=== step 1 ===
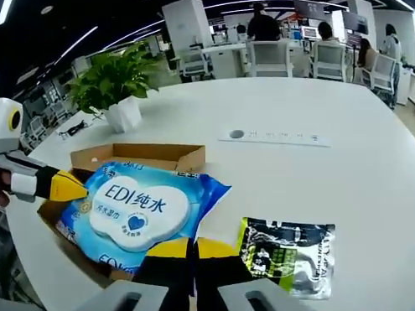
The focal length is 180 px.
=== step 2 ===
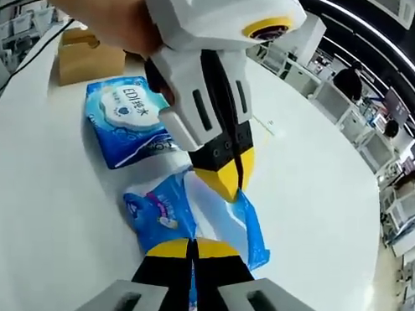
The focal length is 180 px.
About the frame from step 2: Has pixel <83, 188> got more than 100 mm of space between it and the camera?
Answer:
Yes.
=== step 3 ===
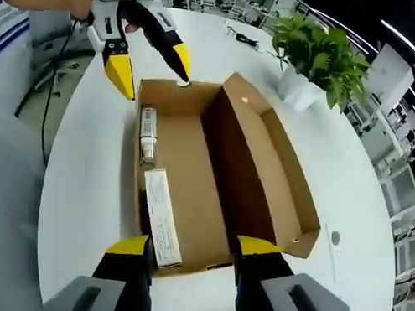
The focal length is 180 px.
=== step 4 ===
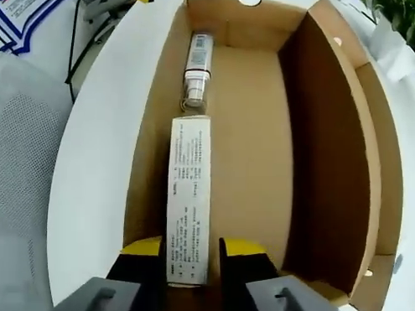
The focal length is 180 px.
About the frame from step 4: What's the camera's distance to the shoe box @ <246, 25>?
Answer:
It's roughly 182 mm from the lens.
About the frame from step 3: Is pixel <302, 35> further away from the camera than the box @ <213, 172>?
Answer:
Yes.
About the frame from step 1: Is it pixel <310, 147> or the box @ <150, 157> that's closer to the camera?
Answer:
Pixel <310, 147> is closest.
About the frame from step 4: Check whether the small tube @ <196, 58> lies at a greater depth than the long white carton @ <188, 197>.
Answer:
Yes.
